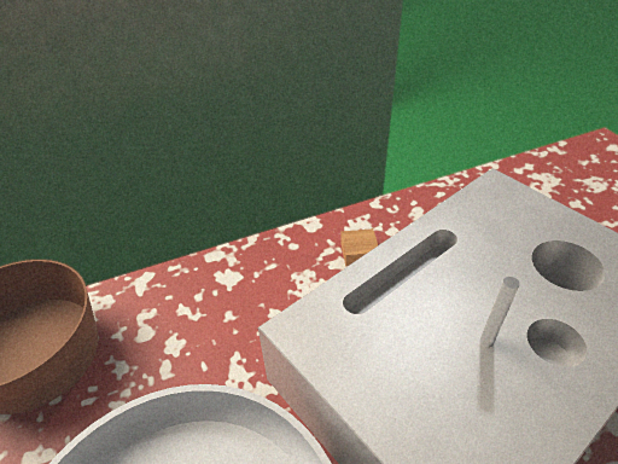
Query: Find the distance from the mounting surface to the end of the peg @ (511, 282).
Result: Around 3.9 centimeters
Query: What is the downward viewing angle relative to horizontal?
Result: Around 44 degrees
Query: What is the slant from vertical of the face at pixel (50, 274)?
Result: Around 9 degrees
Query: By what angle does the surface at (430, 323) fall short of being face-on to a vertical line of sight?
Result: Around 0 degrees
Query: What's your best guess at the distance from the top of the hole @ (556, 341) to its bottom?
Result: Around 1.5 centimeters
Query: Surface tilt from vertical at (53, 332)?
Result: Around 90 degrees
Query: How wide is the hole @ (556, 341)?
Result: Around 2.3 centimeters
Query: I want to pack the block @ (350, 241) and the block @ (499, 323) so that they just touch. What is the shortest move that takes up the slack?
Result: Around 1.8 centimeters
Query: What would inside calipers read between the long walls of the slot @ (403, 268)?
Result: Around 1.3 centimeters
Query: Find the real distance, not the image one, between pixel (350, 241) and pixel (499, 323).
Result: Around 12.3 centimeters
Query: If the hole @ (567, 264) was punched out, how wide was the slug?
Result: Around 3.3 centimeters
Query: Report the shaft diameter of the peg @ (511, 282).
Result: Around 0.6 centimeters
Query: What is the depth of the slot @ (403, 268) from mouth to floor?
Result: Around 1.3 centimeters
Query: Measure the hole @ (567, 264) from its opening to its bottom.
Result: Around 2.9 centimeters
